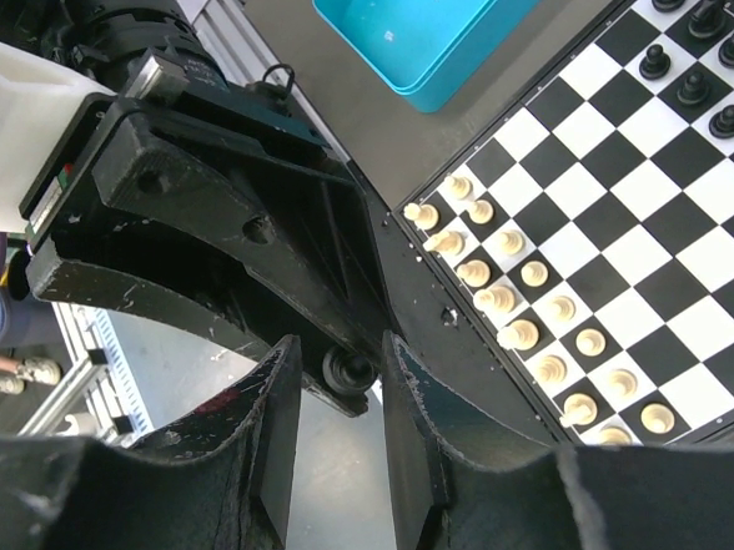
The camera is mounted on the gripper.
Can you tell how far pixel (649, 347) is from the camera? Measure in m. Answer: 0.379
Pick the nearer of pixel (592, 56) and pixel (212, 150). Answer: pixel (212, 150)
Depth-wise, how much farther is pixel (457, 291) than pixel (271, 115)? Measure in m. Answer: 0.304
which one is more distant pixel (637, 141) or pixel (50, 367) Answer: pixel (50, 367)
